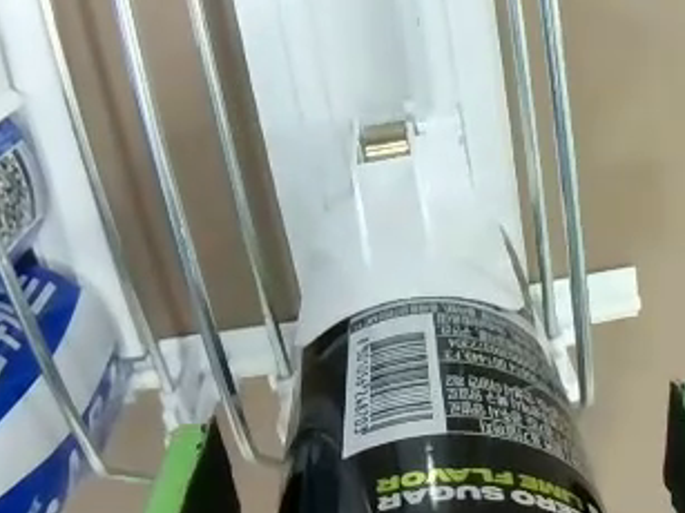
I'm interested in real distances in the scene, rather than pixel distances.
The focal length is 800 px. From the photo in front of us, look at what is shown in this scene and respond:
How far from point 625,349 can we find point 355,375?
13.9 centimetres

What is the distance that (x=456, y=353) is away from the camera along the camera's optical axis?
0.439ft

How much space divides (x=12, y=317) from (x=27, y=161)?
0.138 feet

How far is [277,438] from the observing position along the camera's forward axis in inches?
10.36

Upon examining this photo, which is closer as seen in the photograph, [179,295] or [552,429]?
[552,429]

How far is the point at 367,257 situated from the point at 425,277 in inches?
0.67

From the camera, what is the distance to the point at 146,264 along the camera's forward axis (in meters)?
0.232

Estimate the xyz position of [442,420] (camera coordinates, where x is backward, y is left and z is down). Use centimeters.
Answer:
(-11.7, -1.5, 2.4)

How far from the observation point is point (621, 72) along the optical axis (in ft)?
0.669

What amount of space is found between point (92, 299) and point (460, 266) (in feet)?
0.382

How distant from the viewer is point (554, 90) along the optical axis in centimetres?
19.9

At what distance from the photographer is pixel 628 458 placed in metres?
0.262

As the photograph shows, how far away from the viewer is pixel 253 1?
0.194m

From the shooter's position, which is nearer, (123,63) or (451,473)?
(451,473)

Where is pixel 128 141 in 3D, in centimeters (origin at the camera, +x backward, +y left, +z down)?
(-21.6, 6.0, -3.1)

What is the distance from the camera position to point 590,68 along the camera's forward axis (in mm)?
204

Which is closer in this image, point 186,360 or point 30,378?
point 30,378

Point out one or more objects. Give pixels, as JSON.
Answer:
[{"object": "wire rails", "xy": [554, 68]}]
